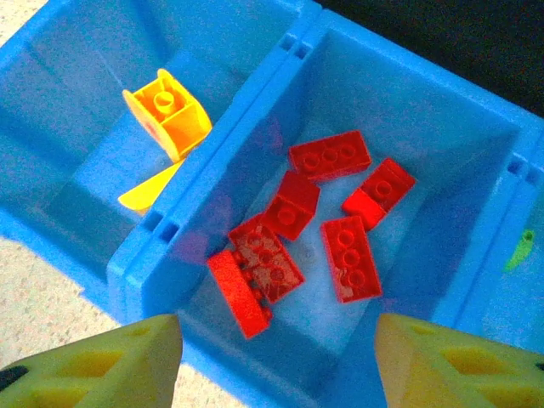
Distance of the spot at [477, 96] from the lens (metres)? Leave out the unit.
0.197
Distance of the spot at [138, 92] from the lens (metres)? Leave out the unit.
0.223
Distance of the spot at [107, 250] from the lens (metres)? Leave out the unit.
0.280
